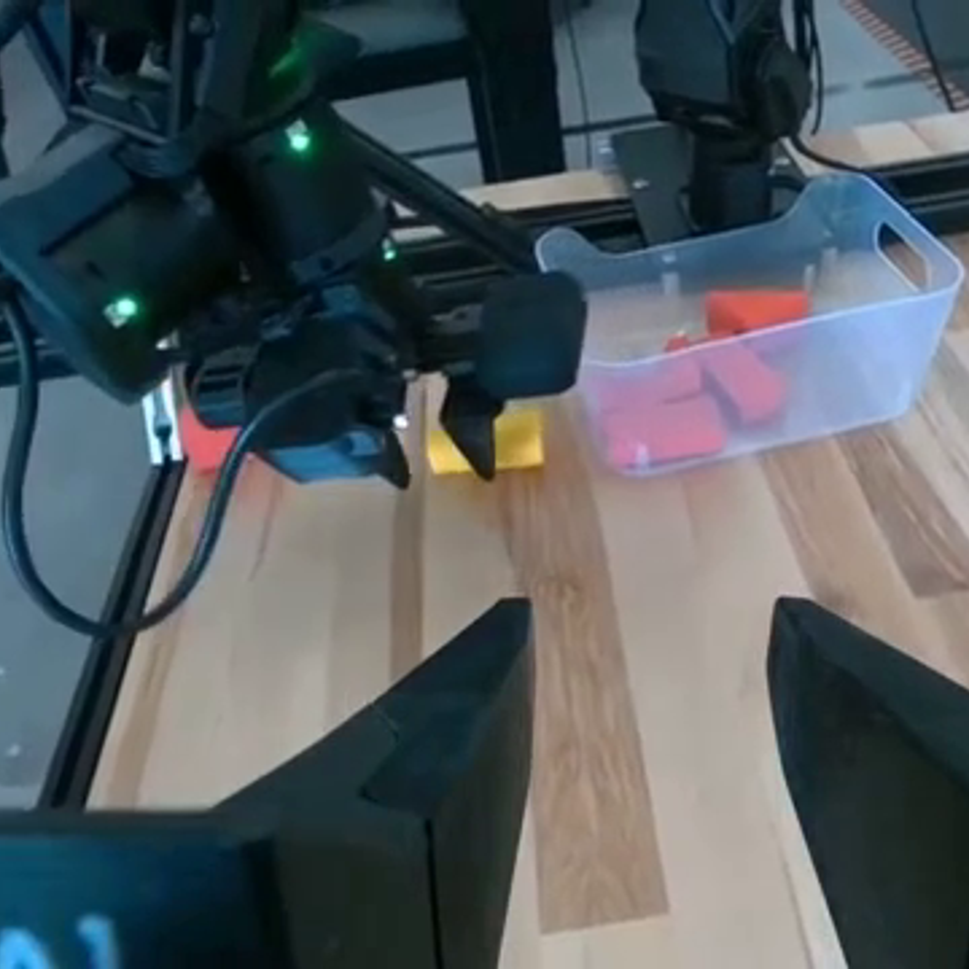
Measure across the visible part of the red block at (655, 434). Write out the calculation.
Real span: about 6.0 cm
Edge pixels: (607, 444), (723, 422)
Span in the image = sqrt((723 - 607)^2 + (444 - 422)^2) = 118 px
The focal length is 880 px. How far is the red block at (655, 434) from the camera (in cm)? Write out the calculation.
Depth = focal length * real span / span in the image = 880 * 6.0 / 118 = 44.7 cm
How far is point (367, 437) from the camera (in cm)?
32.8
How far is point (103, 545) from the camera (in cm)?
47.1
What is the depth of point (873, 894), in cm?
7.6
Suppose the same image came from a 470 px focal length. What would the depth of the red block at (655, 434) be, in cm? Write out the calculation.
Depth = focal length * real span / span in the image = 470 * 6.0 / 118 = 23.9 cm
